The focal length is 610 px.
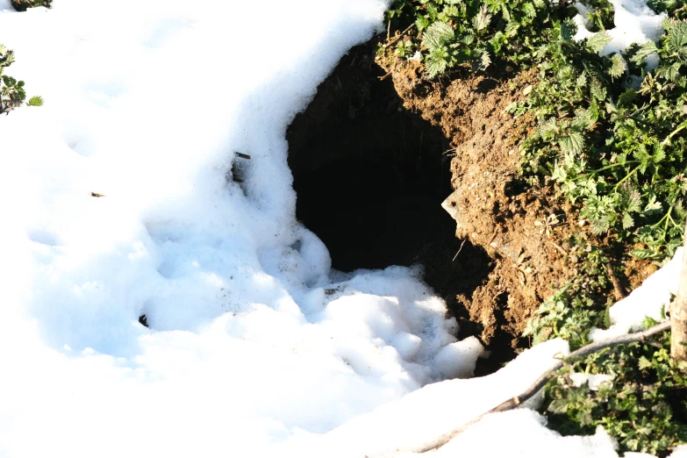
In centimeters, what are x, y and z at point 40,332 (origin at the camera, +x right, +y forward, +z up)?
(-144, 289, -49)

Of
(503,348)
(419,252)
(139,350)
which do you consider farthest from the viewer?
(419,252)

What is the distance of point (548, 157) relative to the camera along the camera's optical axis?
3527 millimetres

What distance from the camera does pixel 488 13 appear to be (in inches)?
152

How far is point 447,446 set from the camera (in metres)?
2.48

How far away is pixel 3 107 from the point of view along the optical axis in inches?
148

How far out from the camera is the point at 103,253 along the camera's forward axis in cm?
324

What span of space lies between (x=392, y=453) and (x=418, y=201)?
2.49 metres

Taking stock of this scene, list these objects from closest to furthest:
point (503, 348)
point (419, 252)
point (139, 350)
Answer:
point (139, 350), point (503, 348), point (419, 252)

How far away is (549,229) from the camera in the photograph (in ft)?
11.2

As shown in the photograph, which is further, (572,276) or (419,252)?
(419,252)

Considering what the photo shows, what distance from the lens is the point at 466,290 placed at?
3895 mm

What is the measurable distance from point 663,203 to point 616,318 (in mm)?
760

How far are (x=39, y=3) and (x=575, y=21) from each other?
12.5 feet

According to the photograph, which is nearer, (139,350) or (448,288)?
(139,350)

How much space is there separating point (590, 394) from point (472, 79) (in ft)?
7.25

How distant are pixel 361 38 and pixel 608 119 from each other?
171 centimetres

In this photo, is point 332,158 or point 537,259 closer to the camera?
point 537,259

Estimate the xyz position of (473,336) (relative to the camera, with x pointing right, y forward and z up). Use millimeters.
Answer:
(794, 3715, -657)

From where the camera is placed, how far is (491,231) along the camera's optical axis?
3.60 m

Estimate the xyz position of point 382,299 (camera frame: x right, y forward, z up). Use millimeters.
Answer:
(238, 3666, -426)

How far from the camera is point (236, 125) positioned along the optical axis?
3932 millimetres

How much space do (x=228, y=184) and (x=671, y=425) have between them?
8.82ft
